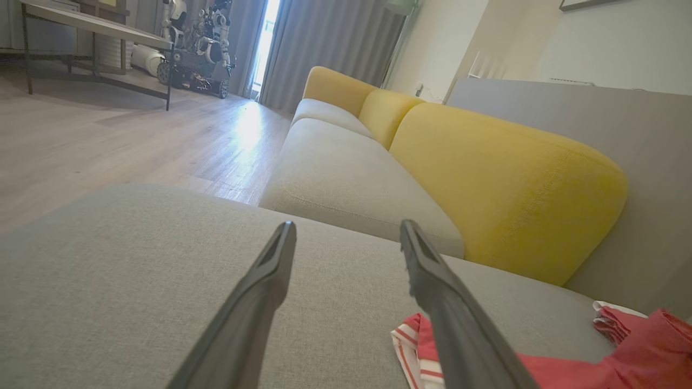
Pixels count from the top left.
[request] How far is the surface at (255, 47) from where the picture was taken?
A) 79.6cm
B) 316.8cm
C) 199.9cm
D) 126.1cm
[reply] B) 316.8cm
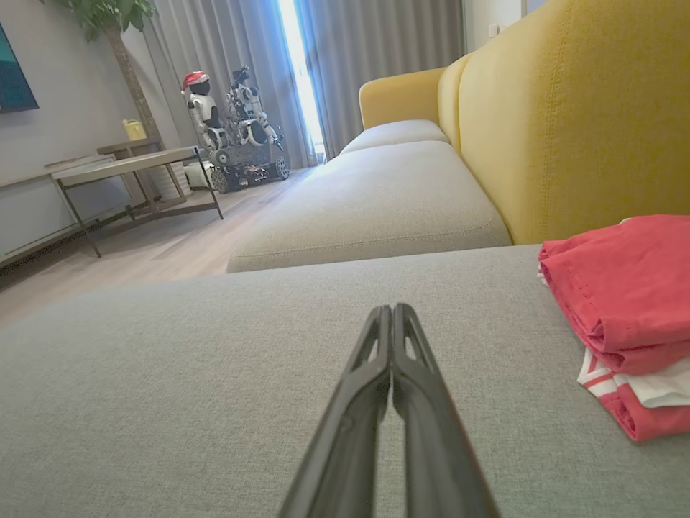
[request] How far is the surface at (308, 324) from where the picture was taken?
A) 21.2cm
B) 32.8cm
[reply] B) 32.8cm
